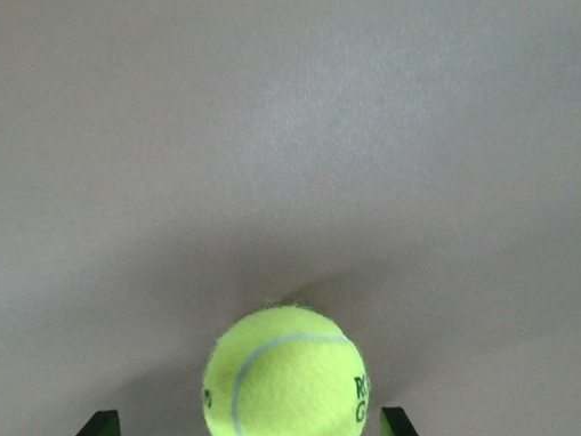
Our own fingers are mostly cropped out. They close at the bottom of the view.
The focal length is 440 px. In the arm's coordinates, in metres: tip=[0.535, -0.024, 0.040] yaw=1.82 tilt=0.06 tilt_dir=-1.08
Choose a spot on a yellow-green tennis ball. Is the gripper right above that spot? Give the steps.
Yellow-green tennis ball: at (285, 380)
Where the gripper would land: (251, 417)
Gap right in the picture ~ 0.013 m
Gap up in the picture ~ 0.016 m
Picture right, in the arm's axes = (cos(yaw), sin(yaw)) = (cos(1.82), sin(1.82)) = (-0.247, 0.969)
Picture up, in the arm's axes = (-sin(yaw), cos(yaw)) = (-0.969, -0.247)
Move = gap right * picture right + gap up * picture up = 0.013 * (-0.247, 0.969) + 0.016 * (-0.969, -0.247) = (-0.019, 0.009) m
Target = tip + move = (0.535, -0.024) + (-0.019, 0.009) = (0.516, -0.015) m
Length of the move = sqrt((-0.019)**2 + 0.009**2) = 0.021 m
Lined up (within 0.02 m)? 0.021 >= 0.02, so no
